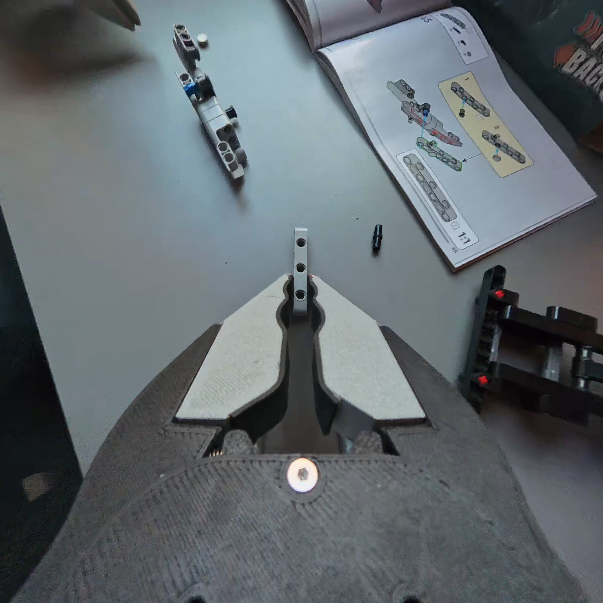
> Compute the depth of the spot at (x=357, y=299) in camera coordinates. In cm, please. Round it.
Roughly 15 cm.
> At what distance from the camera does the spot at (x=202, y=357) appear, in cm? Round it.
I'd estimate 8 cm.
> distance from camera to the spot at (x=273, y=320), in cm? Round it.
Looks like 10 cm.
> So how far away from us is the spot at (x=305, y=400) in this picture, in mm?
The depth is 140 mm.
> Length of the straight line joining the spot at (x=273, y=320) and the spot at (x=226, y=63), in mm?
Roughly 211 mm in a straight line.
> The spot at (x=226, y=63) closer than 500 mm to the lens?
Yes.
